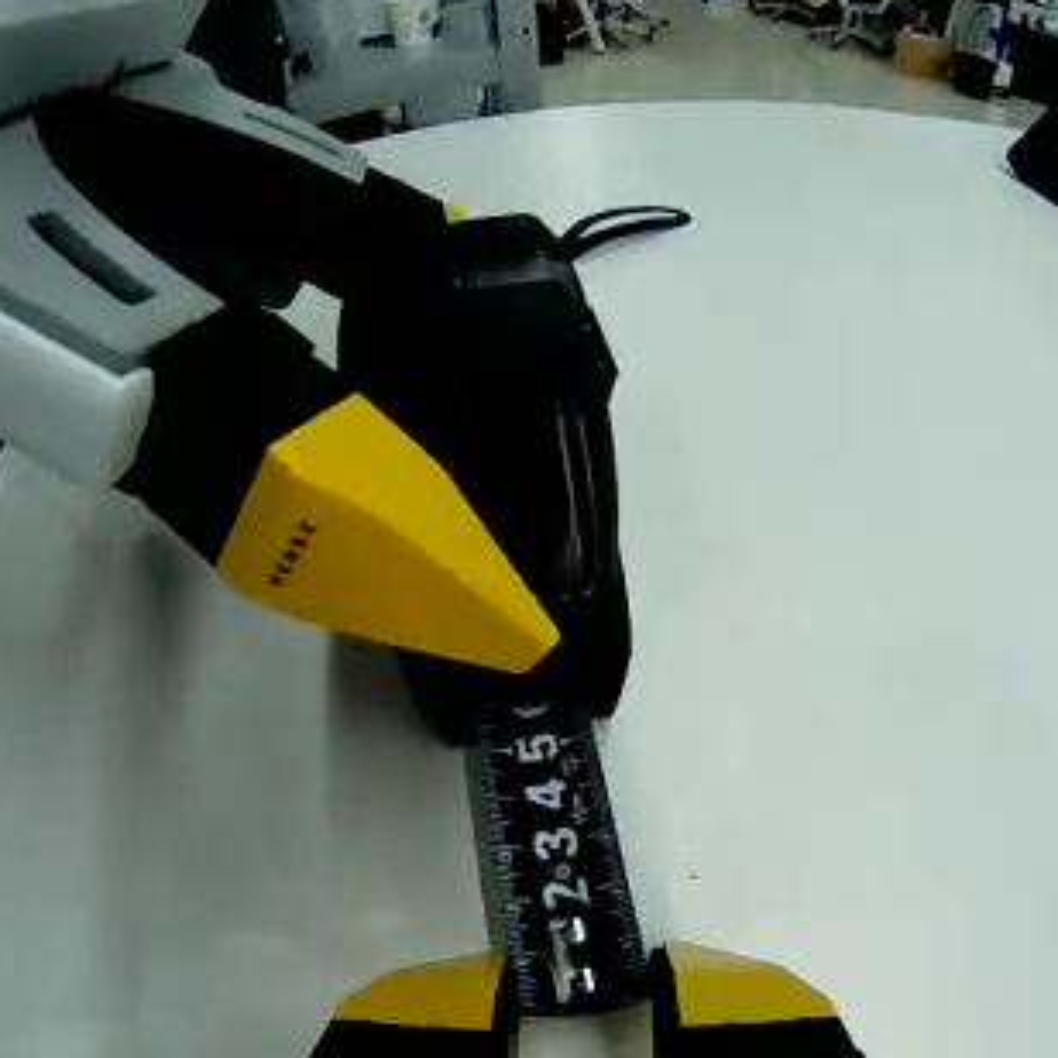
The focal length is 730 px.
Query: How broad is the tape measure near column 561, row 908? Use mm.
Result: 22
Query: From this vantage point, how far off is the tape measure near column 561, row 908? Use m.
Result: 0.114
